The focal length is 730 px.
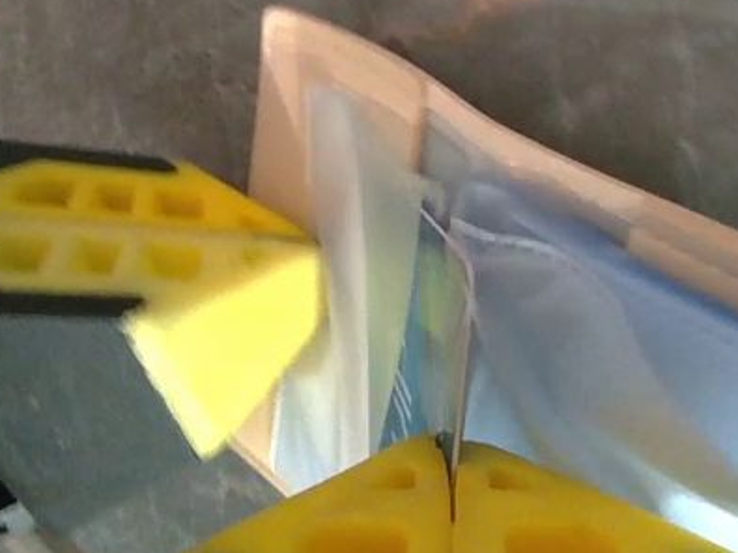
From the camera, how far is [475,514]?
0.073 meters

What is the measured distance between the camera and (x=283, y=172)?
0.163 meters

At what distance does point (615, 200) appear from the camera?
4.39 inches

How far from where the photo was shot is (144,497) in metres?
0.219

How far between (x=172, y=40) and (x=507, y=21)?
0.342ft

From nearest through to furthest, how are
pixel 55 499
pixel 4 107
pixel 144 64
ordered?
pixel 55 499
pixel 144 64
pixel 4 107

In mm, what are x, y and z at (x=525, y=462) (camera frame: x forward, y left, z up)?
(84, -18, -21)

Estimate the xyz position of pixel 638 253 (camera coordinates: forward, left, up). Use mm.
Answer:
(110, -42, 4)

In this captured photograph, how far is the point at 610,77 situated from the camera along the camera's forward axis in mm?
111

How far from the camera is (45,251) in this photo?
0.131m

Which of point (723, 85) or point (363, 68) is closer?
point (723, 85)

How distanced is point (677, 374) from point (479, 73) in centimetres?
6.2

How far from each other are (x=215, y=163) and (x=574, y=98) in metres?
0.099

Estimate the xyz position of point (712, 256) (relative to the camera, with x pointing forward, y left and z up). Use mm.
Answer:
(102, -51, 3)

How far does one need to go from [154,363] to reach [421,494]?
60mm

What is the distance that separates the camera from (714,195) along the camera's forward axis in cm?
10.2

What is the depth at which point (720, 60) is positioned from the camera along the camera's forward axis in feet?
0.326

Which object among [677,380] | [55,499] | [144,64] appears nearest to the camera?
[677,380]

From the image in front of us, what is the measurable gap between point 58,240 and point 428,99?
0.226ft

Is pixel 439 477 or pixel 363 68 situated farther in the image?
pixel 363 68

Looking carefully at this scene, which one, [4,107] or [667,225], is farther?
[4,107]

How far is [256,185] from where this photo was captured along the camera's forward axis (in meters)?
0.172
